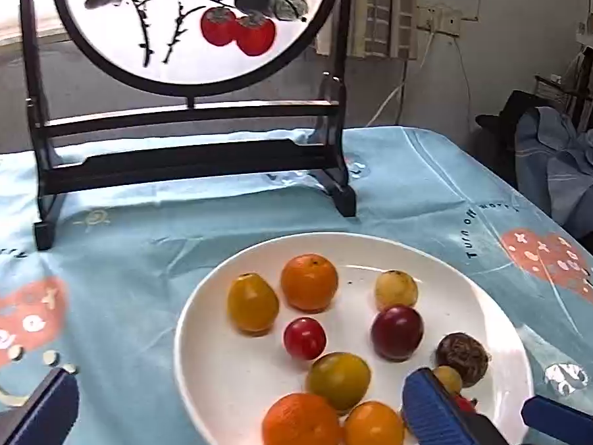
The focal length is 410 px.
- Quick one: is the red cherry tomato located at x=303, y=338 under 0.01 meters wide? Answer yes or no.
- no
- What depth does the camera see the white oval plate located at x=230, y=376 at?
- approximately 0.266 meters
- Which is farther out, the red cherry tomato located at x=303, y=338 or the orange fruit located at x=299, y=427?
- the red cherry tomato
